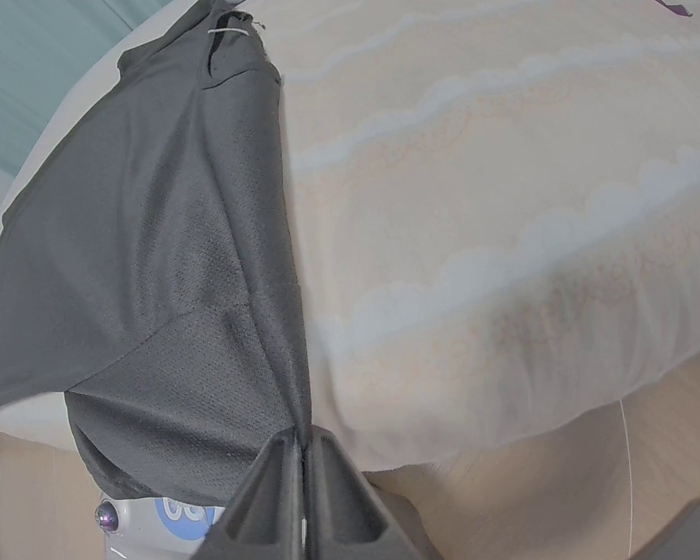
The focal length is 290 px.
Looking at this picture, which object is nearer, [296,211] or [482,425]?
[482,425]

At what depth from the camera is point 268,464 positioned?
2.55 inches

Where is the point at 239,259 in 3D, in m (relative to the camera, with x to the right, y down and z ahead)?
(-0.044, -0.008, 0.109)

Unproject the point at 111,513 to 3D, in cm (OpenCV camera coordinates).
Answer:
(-29.7, 31.3, 22.1)

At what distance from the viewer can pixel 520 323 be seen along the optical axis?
0.08 m

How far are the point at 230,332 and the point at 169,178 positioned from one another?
0.362 ft

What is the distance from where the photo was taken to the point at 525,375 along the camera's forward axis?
79mm

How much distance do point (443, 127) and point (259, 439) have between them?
13.9 cm

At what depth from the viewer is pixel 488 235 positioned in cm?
8.9

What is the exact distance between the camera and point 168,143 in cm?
15.5

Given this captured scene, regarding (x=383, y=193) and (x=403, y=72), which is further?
(x=403, y=72)

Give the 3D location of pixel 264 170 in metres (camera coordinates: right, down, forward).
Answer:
(-0.036, -0.048, 0.115)

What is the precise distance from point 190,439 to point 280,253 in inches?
3.35

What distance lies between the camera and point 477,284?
86 mm

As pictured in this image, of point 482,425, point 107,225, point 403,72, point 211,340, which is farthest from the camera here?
point 107,225

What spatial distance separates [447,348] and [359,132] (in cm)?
9.6

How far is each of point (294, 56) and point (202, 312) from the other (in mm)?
179

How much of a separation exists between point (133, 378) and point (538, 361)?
170mm

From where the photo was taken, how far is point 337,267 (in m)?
0.10

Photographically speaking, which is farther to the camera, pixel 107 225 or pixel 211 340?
pixel 107 225

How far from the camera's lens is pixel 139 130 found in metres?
0.18

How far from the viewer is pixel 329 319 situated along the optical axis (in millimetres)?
96

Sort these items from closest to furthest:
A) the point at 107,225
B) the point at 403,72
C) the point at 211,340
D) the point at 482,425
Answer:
the point at 482,425, the point at 211,340, the point at 403,72, the point at 107,225
